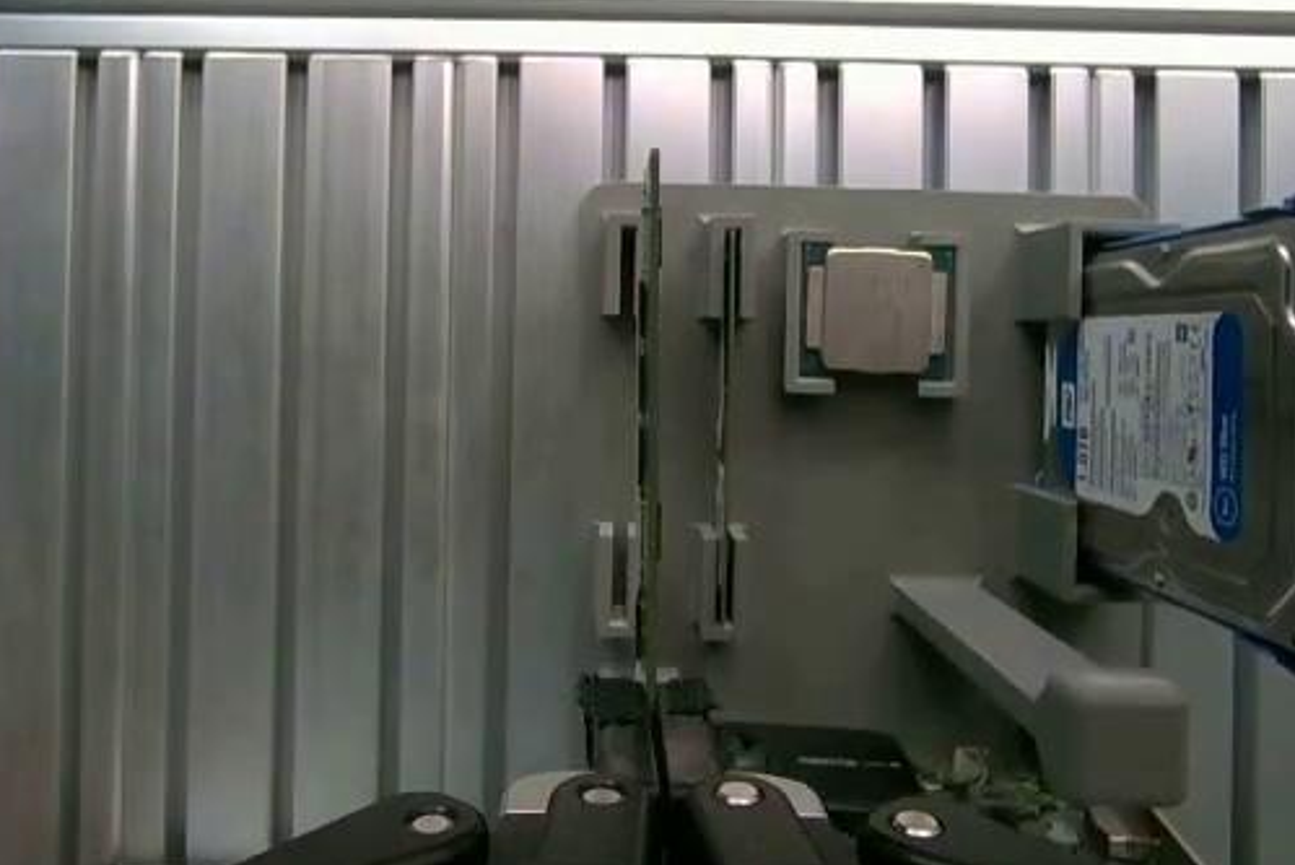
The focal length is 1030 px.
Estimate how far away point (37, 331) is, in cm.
38.0
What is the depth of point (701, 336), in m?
0.373
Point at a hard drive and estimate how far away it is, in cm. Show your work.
Location: (1241, 367)
Endpoints: (1237, 222), (1237, 629)
Span in pixels = 629 - 222 = 407 px
Physical span ≈ 10.3 cm
Depth = focal length × physical span / span in pixels = 1030 × 10.3 / 407 = 26.1 cm
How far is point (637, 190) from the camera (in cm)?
37.5
